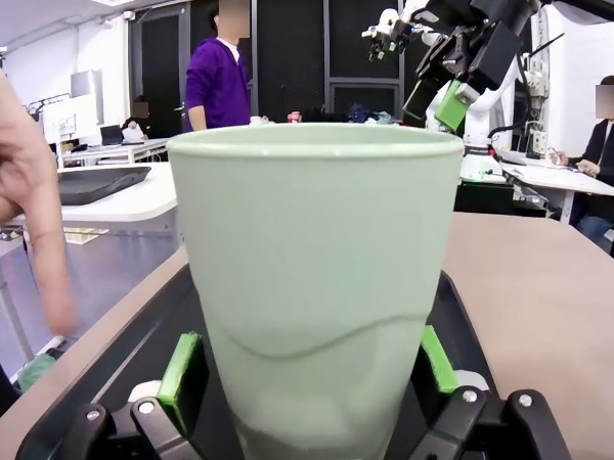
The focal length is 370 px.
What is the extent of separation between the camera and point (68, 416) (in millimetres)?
177

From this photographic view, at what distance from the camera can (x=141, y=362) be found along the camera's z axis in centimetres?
24.0

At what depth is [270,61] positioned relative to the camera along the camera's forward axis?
4.147m

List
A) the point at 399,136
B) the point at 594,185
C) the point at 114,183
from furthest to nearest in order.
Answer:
the point at 594,185
the point at 114,183
the point at 399,136

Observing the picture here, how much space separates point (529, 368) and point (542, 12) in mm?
5124

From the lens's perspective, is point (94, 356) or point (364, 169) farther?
point (94, 356)

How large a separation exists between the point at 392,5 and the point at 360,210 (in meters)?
4.684

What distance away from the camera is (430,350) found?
11.7cm

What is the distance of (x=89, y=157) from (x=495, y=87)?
3953mm

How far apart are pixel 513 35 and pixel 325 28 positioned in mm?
4314

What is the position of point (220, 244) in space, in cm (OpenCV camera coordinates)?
(-1.9, 0.3, 7.8)

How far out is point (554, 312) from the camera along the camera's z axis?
0.289 metres

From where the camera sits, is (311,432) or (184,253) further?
(184,253)

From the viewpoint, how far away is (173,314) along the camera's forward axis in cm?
30.5

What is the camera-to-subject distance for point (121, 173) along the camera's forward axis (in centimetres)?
89.0

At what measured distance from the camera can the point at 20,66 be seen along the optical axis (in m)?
4.303

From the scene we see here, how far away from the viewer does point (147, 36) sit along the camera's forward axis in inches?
166.06

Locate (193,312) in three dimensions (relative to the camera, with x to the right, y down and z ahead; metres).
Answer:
(-0.099, 0.072, 0.308)

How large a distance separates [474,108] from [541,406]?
1604 millimetres

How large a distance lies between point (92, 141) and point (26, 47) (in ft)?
9.606

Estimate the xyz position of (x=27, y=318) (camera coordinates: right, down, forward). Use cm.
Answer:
(-165.6, 51.4, 169.9)

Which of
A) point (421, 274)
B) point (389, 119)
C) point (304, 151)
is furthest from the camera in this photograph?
point (389, 119)

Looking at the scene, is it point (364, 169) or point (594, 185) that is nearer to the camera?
point (364, 169)
